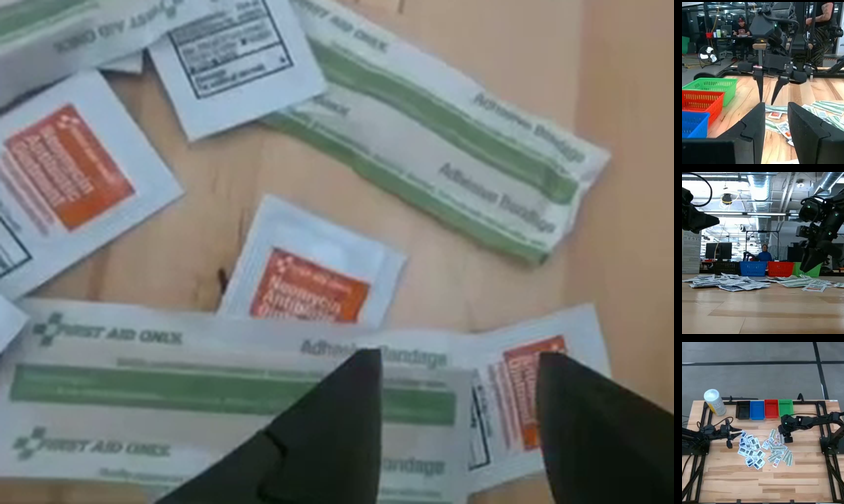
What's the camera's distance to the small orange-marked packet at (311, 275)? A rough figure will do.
133 millimeters
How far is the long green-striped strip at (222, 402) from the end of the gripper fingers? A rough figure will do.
49 millimeters
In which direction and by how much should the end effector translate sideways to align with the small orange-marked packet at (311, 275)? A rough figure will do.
left: 29 millimeters
